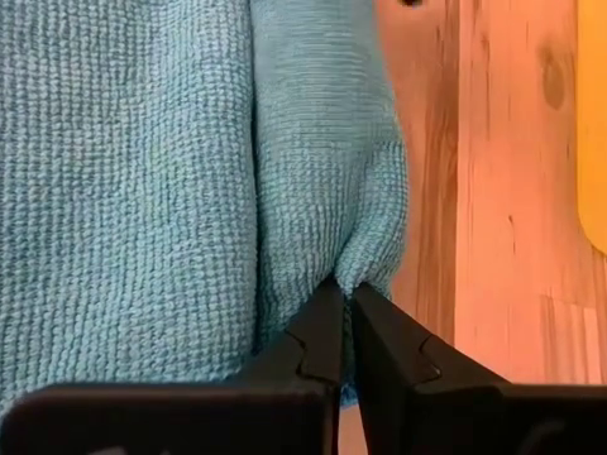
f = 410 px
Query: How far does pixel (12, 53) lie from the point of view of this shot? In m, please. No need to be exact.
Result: ~0.10 meters
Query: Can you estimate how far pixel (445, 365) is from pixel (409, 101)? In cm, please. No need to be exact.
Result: ~10 centimeters
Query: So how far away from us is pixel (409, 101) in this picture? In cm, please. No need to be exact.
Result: ~14 centimeters
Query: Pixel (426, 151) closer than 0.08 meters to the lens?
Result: no
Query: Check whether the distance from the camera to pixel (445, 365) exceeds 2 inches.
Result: yes
